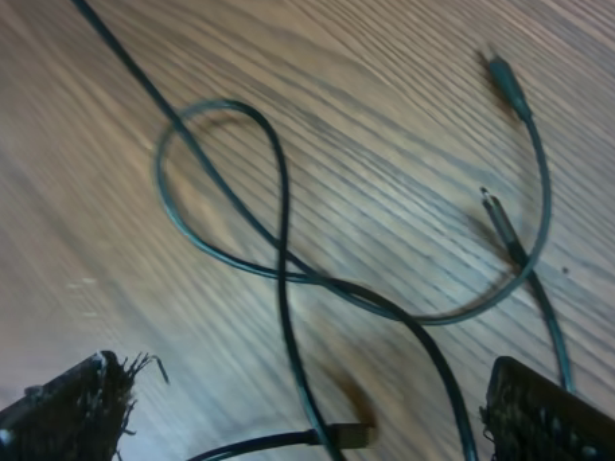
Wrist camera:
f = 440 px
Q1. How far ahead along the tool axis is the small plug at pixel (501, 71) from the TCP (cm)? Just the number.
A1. 17.9

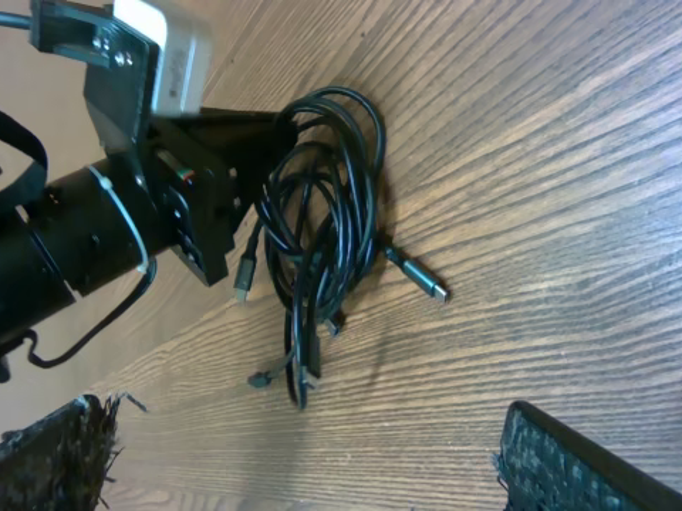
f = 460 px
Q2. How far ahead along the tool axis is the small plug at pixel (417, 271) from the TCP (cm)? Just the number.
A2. 14.1

